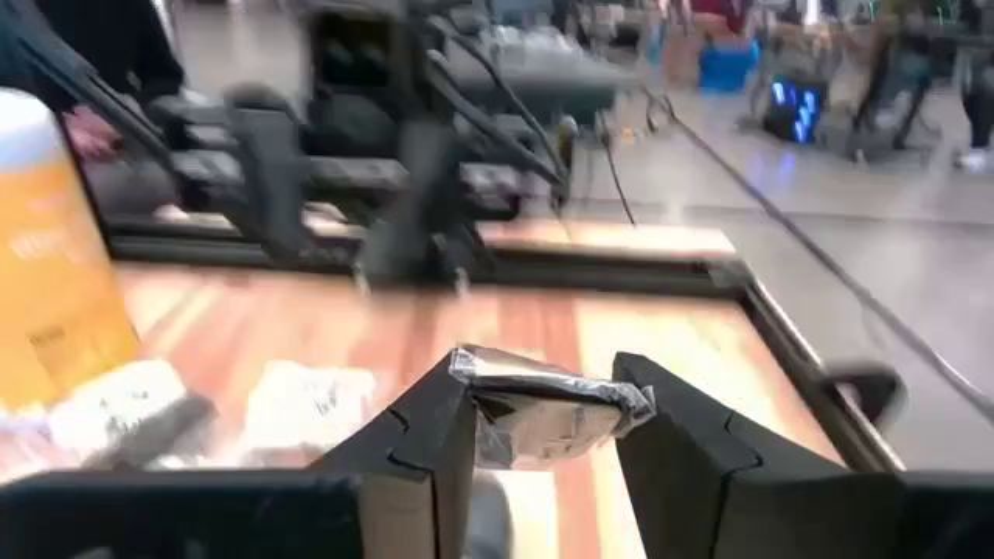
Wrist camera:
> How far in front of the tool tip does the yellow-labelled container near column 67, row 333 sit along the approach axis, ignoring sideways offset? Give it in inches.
Around 8.4 inches forward.
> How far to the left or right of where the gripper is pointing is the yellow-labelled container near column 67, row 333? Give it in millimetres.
Maybe 306 millimetres left.
